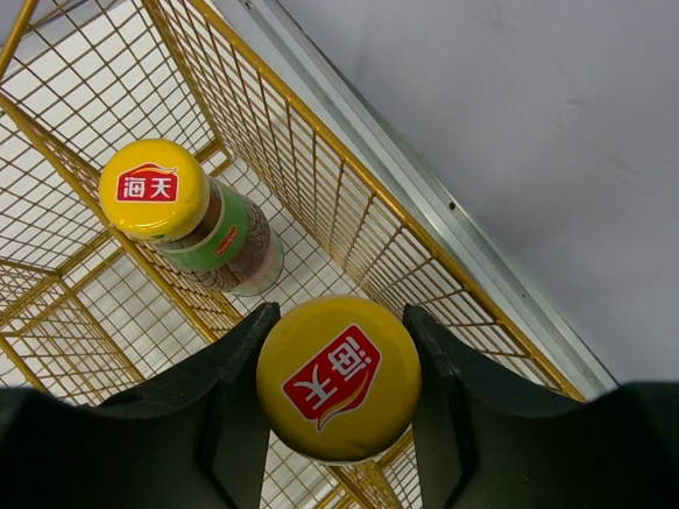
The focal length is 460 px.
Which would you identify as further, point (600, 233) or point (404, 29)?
point (404, 29)

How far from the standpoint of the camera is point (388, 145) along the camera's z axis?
418 millimetres

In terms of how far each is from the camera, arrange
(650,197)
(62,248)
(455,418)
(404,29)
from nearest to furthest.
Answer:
(455,418), (650,197), (404,29), (62,248)

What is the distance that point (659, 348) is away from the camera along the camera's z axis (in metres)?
0.32

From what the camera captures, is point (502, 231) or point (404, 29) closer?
point (404, 29)

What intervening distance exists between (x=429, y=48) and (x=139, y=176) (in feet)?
0.78

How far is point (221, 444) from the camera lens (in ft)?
0.27

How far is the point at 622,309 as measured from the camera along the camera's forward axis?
0.33 m

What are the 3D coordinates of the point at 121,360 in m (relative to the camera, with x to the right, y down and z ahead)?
(-0.166, 0.081, 0.349)

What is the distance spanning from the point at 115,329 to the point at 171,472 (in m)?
0.33

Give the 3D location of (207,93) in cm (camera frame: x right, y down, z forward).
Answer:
(-7.4, -9.1, 25.8)

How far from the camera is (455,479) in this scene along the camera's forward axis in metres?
0.08

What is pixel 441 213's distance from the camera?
41.2cm

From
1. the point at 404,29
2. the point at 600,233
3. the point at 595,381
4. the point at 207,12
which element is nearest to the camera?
the point at 207,12

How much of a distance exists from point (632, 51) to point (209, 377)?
22.0 centimetres

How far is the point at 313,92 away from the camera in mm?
414

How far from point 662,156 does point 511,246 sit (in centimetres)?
18.1

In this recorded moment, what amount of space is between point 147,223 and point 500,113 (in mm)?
240

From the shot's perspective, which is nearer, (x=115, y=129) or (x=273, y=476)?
(x=273, y=476)

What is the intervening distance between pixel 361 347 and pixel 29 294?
32.5cm

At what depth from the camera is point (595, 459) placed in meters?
0.04

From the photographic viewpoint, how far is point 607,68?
0.697 feet

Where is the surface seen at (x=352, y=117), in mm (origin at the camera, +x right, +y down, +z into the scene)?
(12, -124, 413)
